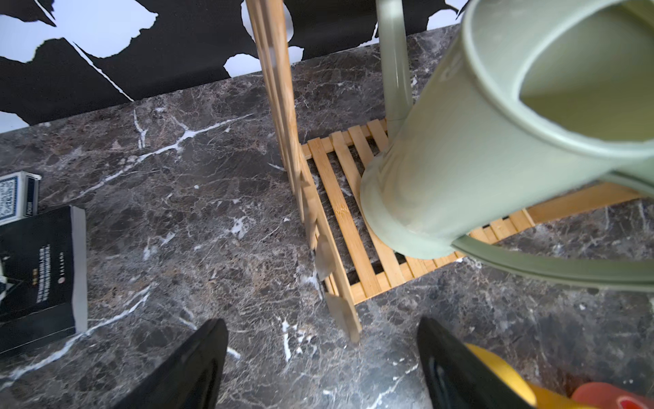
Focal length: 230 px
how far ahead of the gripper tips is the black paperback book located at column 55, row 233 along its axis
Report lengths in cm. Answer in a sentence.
The along-axis distance from the fingertips to the black paperback book located at column 55, row 233 works out to 17.0 cm.
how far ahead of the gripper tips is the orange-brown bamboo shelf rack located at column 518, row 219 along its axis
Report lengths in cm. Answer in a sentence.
The along-axis distance from the fingertips to the orange-brown bamboo shelf rack located at column 518, row 219 works out to 19.5 cm.
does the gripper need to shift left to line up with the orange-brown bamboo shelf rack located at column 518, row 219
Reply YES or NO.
NO
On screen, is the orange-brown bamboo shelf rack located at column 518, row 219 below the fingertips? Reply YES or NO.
NO.
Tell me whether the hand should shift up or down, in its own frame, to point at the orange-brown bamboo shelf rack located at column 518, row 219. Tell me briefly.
Shift down.
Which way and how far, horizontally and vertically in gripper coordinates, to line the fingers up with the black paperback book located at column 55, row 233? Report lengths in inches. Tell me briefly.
Move 12.9 in left and 3.0 in down.
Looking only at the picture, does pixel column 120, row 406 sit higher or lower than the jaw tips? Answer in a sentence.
In the picture, pixel column 120, row 406 appears lower than the jaw tips.
